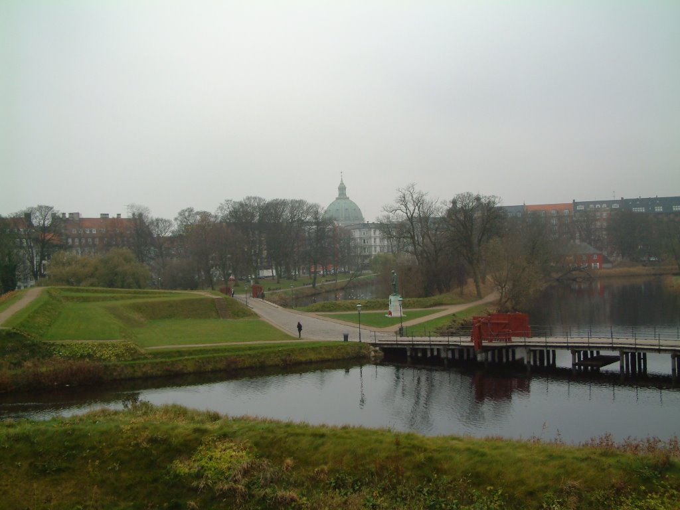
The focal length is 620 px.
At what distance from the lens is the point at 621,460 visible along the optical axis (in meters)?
14.9

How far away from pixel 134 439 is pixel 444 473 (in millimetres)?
8785

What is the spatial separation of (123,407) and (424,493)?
15201mm

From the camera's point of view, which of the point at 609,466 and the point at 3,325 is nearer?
the point at 609,466

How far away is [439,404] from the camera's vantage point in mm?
26859

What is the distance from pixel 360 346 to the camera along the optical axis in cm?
3806

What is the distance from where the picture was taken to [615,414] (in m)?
24.4

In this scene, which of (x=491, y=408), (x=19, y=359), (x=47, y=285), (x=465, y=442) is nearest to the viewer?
(x=465, y=442)

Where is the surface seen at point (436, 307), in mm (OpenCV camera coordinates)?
(9163, 4944, 58375)

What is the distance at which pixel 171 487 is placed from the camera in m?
15.8

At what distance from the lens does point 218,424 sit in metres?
19.0

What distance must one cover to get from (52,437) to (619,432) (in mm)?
18768

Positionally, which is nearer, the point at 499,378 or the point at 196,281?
the point at 499,378

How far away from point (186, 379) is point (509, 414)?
1675 centimetres

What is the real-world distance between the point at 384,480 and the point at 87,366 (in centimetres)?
2152

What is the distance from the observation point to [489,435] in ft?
65.0

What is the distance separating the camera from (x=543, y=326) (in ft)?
155

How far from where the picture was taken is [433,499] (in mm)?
14359

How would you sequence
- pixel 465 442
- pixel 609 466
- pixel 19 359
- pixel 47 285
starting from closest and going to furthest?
pixel 609 466
pixel 465 442
pixel 19 359
pixel 47 285

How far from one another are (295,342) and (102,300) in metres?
21.0

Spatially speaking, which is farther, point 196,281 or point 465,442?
point 196,281

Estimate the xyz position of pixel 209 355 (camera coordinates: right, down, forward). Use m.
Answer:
(-7.38, 5.69, 34.81)

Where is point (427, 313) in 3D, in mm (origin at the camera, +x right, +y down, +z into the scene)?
(7661, 5059, 53594)
